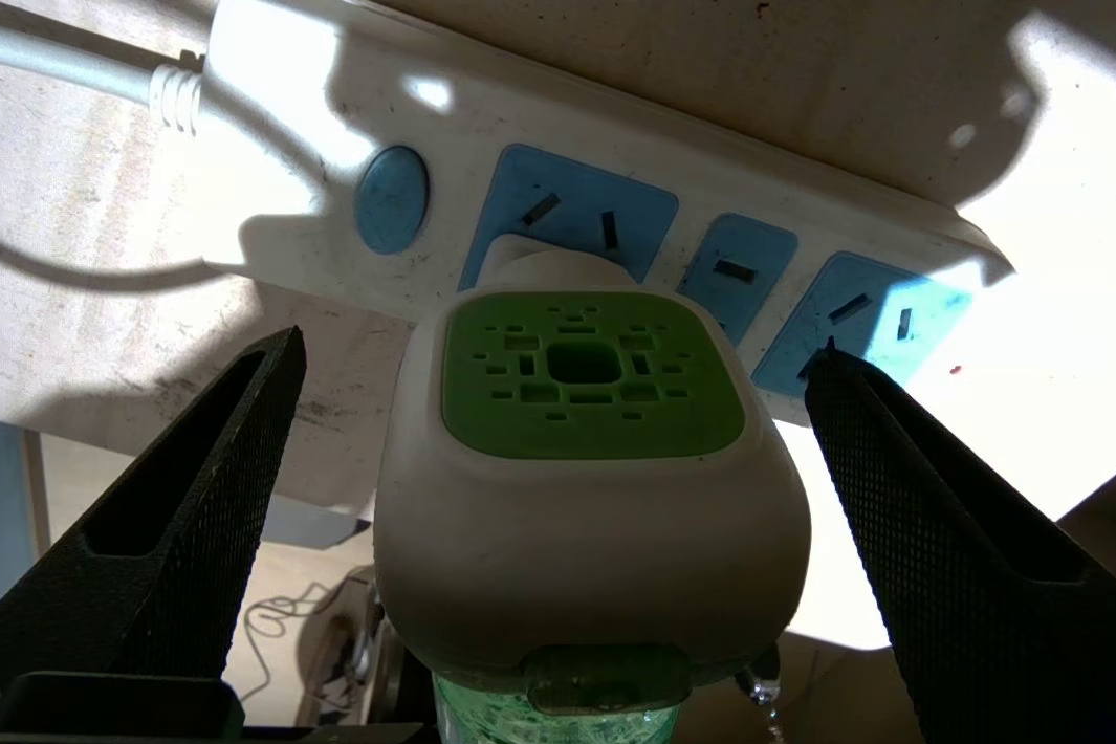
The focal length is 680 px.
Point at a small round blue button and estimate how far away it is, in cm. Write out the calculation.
Position in the image: (393, 187)
Edges: (392, 147), (392, 254)
Size in the image = 254 - 147 = 107 px
Actual size ≈ 2.0 cm
Distance from the camera = focal length * actual size / size in the image = 680 * 2.0 / 107 = 12.7 cm
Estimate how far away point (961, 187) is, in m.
0.15
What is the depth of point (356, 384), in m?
0.17
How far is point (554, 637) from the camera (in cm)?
7.1
